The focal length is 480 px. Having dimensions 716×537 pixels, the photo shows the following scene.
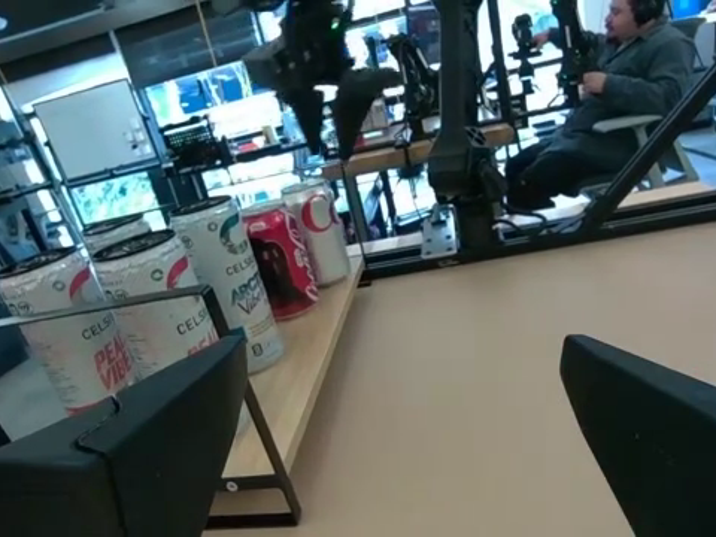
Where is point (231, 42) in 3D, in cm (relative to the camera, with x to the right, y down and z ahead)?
(-111.3, -199.2, 425.3)

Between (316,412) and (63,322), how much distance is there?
0.744ft

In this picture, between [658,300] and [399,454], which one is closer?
[399,454]

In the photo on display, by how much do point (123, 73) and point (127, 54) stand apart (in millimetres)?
168

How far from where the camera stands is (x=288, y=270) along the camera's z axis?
509 mm

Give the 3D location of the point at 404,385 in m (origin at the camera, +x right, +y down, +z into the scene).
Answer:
(0.045, 0.112, 0.460)

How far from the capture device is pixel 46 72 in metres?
4.11

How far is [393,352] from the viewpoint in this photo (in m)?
0.52

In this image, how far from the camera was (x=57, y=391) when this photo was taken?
350 millimetres

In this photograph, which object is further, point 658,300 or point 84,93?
point 84,93

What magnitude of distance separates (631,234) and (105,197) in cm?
460.2

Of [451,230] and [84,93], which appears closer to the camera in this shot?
[451,230]

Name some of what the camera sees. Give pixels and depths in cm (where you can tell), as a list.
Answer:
- person (624, 75)
- shelf (311, 372): 42.1 cm

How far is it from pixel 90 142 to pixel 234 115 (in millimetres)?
1289

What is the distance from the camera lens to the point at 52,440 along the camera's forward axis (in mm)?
61

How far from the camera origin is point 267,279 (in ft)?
1.67

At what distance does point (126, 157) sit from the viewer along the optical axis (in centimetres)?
432.3

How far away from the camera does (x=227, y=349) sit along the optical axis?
97 mm
